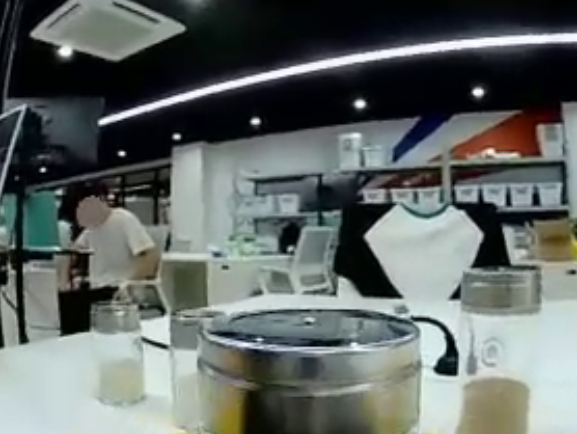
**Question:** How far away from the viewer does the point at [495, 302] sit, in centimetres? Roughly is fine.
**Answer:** approx. 24 cm

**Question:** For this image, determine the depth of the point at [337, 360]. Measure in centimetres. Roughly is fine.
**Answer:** approx. 8 cm

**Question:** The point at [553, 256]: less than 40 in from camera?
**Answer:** nope

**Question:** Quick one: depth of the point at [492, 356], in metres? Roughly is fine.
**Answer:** approx. 0.23 m

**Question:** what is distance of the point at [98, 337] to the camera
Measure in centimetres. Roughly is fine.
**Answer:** approx. 34 cm

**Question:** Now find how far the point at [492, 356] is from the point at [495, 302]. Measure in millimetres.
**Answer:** approx. 34 mm

